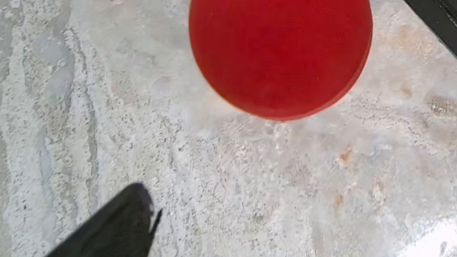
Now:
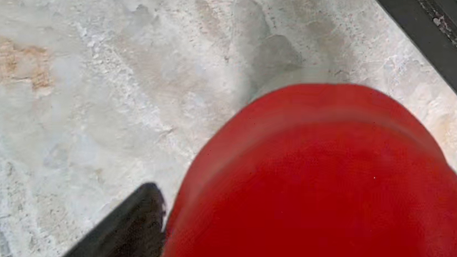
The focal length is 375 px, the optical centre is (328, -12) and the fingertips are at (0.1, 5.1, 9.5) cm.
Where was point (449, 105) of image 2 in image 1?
[408, 19]
